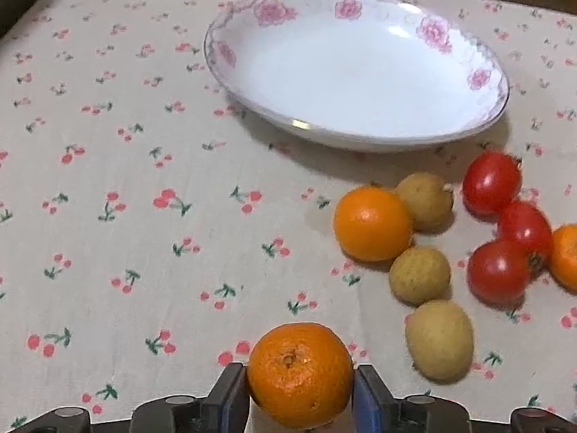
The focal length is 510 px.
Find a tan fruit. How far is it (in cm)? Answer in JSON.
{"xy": [440, 330], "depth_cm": 19.1}
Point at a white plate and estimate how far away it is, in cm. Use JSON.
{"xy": [345, 67], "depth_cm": 32.3}
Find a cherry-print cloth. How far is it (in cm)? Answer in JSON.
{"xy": [94, 234], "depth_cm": 22.7}
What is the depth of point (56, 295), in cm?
20.5
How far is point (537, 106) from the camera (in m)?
0.332
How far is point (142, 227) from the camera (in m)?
0.233
